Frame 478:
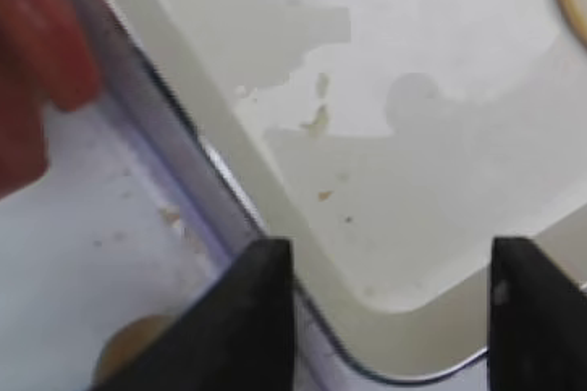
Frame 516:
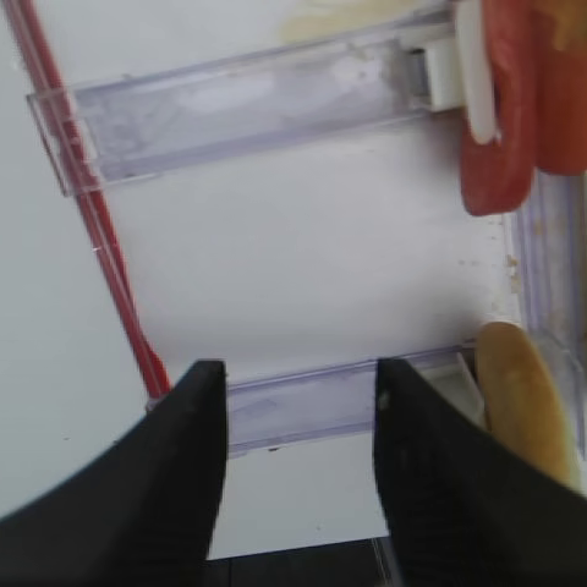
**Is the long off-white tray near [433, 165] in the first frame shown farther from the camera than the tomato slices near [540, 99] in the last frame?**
Yes.

